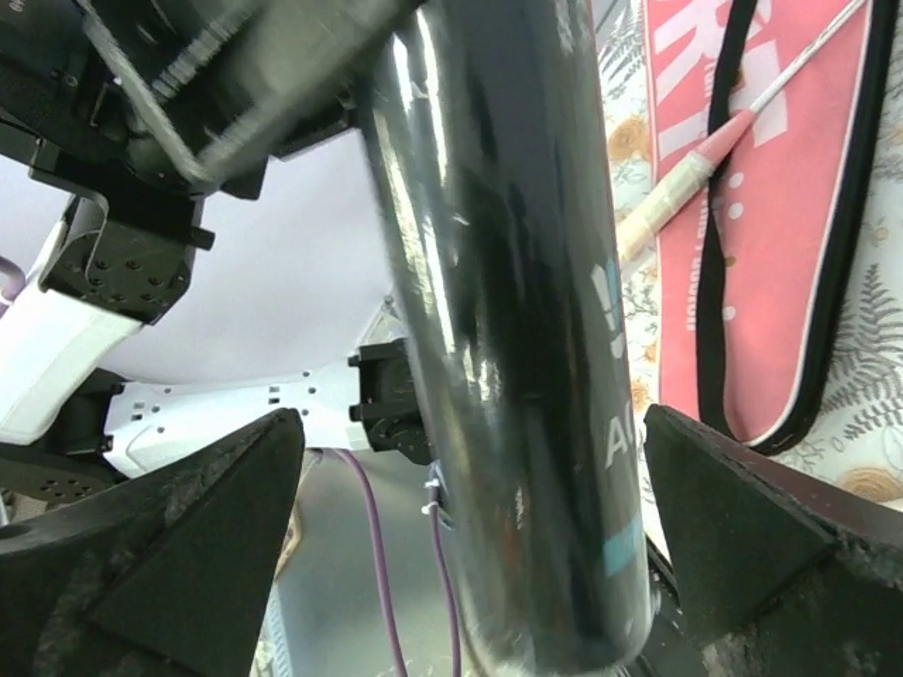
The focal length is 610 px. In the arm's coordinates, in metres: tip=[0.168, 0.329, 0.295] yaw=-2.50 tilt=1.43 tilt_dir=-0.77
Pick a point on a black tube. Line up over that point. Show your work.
Black tube: at (480, 109)
Spot straight below the gripper: (890, 548)
Offset right in the image ≈ 0.036 m (as if seen from straight overhead; perspective puts the point's pixel left of the landing spot)
Offset up in the image ≈ 0.055 m
Image right, in the arm's axes = (cos(yaw), sin(yaw)) = (cos(-2.50), sin(-2.50)) = (-0.801, -0.598)
Image up, in the arm's axes = (-sin(yaw), cos(yaw)) = (0.598, -0.801)
Move = offset right × image right + offset up × image up = 0.036 × (-0.801, -0.598) + 0.055 × (0.598, -0.801) = (0.004, -0.066) m
Goal = tip + move = (0.168, 0.329) + (0.004, -0.066) = (0.172, 0.263) m
Length of the move = √(0.004² + (-0.066)²) = 0.066 m
Lined up to begin with (within 0.02 m)? 0.066 ≥ 0.02, so no
